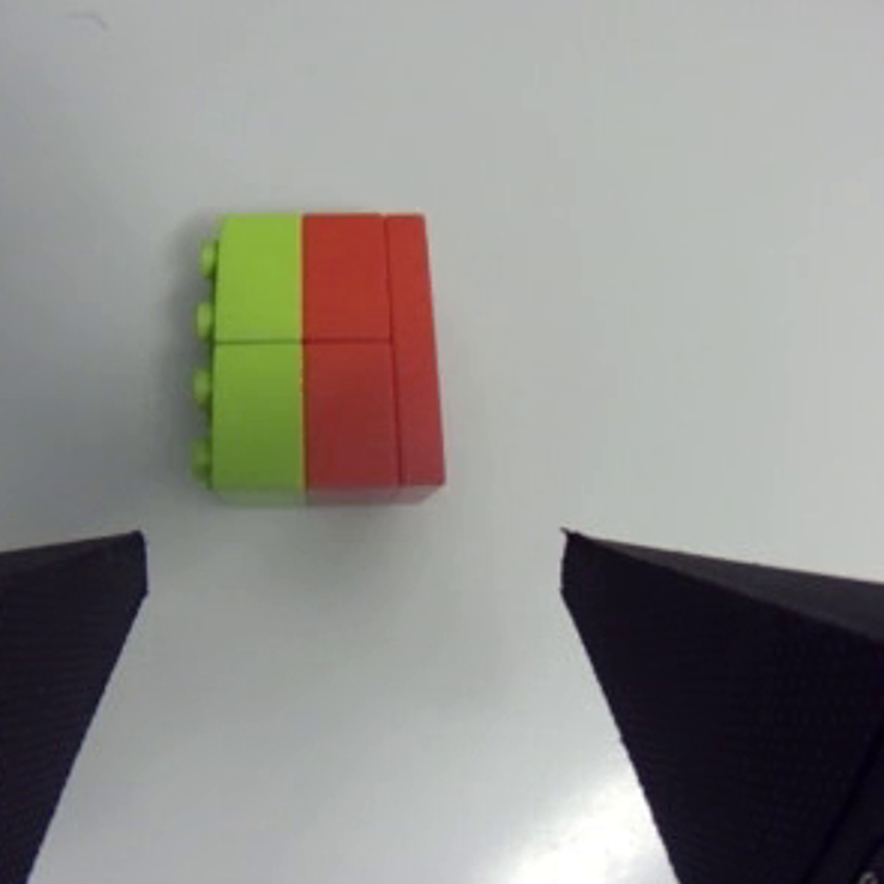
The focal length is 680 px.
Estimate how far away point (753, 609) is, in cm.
5.9
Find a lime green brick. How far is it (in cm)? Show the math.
Location: (253, 259)
Edge pixels: (214, 278), (301, 278)
Size in the image = 301 - 214 = 87 px
Physical size: about 1.9 cm
Depth = focal length * physical size / size in the image = 680 * 1.9 / 87 = 14.9 cm
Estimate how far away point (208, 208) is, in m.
0.188
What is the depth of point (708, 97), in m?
0.218
